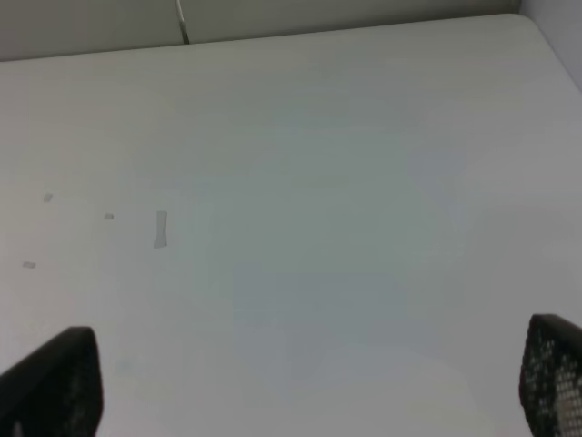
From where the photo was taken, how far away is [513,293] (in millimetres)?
407

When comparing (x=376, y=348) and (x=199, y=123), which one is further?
(x=199, y=123)

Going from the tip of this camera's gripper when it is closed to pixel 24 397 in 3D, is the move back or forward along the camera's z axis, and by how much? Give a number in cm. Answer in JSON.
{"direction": "back", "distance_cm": 3.1}

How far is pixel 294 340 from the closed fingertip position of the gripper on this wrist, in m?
0.281

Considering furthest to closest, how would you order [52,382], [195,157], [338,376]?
[195,157]
[338,376]
[52,382]

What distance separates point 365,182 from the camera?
49.3 cm

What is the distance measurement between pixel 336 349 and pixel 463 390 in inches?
3.44

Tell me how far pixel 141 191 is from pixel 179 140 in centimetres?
7.4

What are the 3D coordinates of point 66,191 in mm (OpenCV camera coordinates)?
(-207, -28, 514)

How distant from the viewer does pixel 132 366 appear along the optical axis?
39.2 cm

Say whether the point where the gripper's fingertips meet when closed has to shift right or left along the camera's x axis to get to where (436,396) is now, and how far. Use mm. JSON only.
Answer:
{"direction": "right", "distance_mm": 91}

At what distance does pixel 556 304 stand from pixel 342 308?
0.153 meters

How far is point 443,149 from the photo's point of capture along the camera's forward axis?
0.512 m

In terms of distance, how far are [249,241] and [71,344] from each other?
35.3cm

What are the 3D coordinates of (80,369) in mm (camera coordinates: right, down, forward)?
(-41, 29, 108)

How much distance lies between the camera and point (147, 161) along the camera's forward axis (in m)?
0.533

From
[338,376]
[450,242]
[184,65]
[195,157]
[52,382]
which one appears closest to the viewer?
[52,382]

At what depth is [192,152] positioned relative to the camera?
537mm

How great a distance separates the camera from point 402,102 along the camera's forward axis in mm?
563

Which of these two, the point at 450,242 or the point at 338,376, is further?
the point at 450,242

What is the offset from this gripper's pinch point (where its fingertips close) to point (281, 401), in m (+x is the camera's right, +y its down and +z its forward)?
(-0.010, 0.089, 0.247)

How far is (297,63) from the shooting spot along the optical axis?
622 millimetres

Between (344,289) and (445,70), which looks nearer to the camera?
(344,289)

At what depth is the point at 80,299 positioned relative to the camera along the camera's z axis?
43.3cm

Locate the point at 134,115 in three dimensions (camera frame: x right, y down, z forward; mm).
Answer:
(-164, -113, 582)

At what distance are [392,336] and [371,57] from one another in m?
0.349

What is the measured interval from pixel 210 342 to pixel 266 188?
0.159 meters
